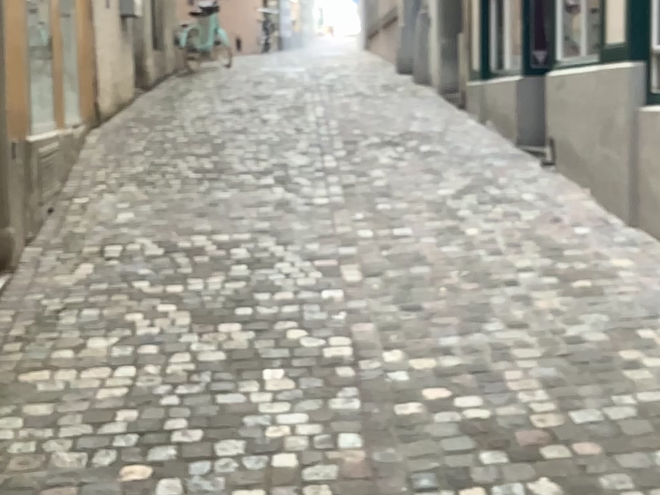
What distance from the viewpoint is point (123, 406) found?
3473 mm

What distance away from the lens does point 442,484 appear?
2880 millimetres

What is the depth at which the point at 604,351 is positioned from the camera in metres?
3.73

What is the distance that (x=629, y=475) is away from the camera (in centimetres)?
287

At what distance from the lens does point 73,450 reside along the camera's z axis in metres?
3.18

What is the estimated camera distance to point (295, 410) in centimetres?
339

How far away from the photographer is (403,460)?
9.94 feet

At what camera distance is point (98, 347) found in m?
4.03

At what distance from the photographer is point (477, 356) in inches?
148
